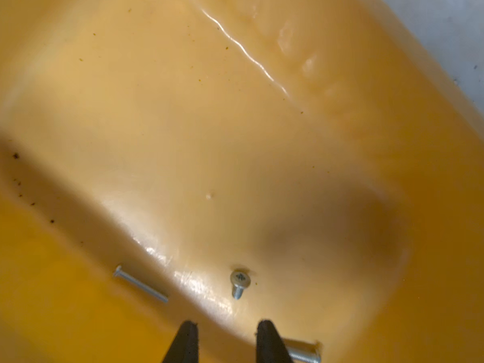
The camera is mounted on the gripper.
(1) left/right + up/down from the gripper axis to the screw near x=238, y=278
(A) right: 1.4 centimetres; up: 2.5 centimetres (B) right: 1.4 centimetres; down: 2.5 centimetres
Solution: B
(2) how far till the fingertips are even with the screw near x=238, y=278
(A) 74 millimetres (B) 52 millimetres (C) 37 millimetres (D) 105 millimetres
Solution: B
